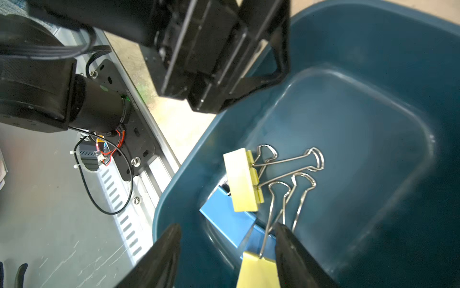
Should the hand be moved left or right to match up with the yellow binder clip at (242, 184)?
right

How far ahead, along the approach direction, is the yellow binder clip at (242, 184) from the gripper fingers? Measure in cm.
~5.2 centimetres

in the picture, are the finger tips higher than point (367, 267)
yes

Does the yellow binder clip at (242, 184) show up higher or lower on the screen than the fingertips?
higher

